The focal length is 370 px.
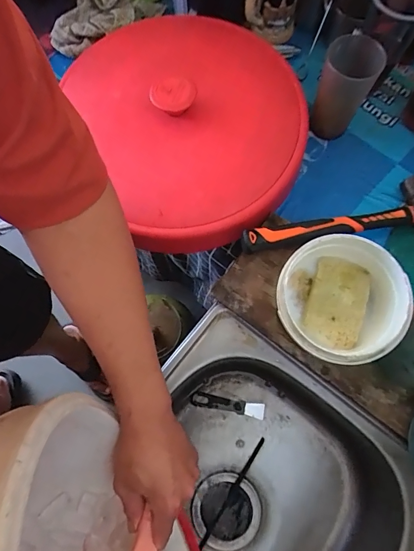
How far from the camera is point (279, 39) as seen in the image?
2.165ft

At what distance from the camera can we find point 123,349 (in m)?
0.36

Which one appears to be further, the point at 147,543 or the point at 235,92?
the point at 235,92

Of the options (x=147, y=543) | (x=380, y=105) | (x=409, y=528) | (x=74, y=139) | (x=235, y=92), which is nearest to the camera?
(x=74, y=139)

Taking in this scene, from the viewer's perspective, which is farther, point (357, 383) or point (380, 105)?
point (380, 105)

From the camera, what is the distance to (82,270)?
1.097ft

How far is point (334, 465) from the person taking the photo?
600 mm

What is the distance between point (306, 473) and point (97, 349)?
16.98 inches

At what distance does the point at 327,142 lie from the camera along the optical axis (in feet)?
1.96

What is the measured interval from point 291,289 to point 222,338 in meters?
0.14

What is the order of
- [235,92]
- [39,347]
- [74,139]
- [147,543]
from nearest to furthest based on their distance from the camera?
[74,139] < [147,543] < [235,92] < [39,347]

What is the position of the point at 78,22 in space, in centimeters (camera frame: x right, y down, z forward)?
(-22.5, -44.6, 65.9)

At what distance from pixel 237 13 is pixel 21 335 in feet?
2.29

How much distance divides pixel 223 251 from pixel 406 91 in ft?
1.31

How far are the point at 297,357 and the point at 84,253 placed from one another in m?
0.31

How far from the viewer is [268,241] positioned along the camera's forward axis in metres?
0.50

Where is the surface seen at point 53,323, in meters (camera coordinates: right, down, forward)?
(-0.423, 0.133, 1.029)

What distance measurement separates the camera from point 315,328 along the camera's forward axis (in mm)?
422

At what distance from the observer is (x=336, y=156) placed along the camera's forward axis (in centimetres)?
59.5

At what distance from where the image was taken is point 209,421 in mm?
630

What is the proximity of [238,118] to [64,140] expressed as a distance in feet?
1.16

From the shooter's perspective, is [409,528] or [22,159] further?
[409,528]

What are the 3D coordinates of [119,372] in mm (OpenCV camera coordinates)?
(-86, 95, 367)
